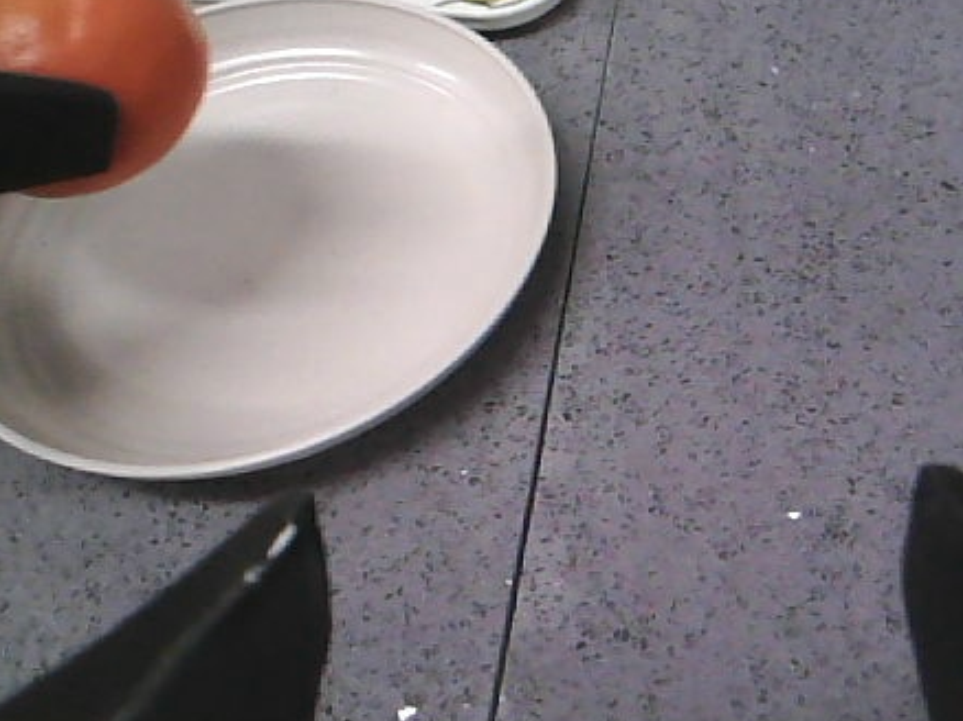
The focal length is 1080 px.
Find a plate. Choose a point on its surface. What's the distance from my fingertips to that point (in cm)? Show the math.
Where the fingertips would meet: pixel (634, 561), depth ≈ 11.7 cm
Plate: pixel (225, 313), depth ≈ 35.2 cm
Forward = object depth − fingertip depth = 35.2 − 11.7 = 23.5 cm
Right of the fingertips ≈ -12.6 cm
Down from the fingertips ≈ -1.6 cm
Distance = √(forward² + right² + down²) = √(23.5² + (-12.6)² + (-1.6)²) = 26.7 cm
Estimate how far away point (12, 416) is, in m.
0.306
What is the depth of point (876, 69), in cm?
40.7
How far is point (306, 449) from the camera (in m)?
0.290
